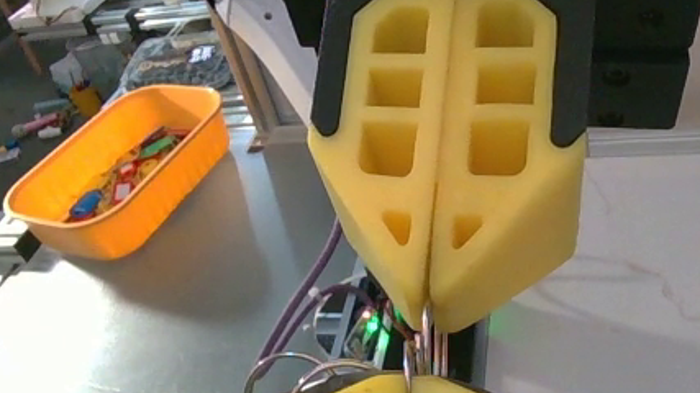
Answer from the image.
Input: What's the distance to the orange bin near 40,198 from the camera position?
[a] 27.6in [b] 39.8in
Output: [a] 27.6in
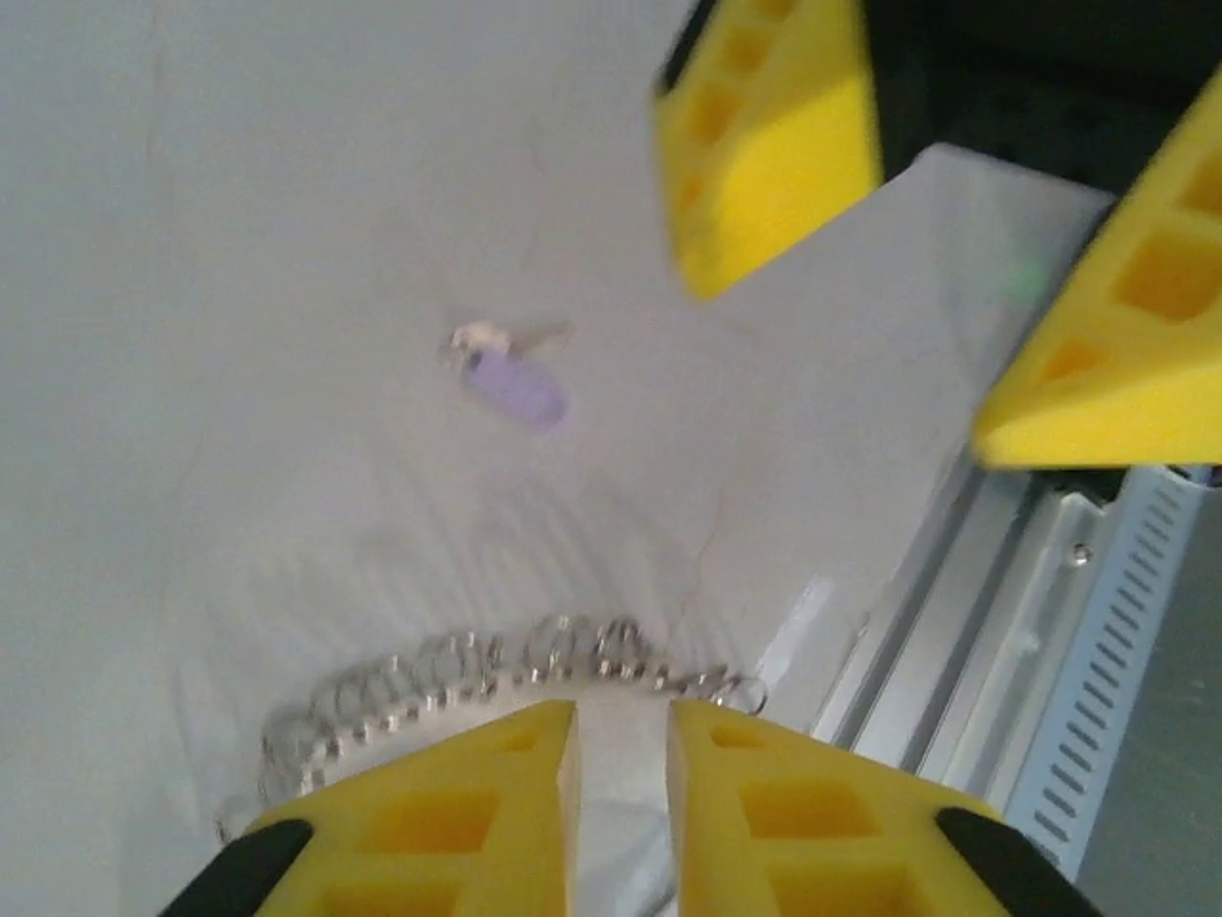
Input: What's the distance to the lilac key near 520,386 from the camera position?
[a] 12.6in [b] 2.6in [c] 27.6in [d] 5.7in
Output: [a] 12.6in
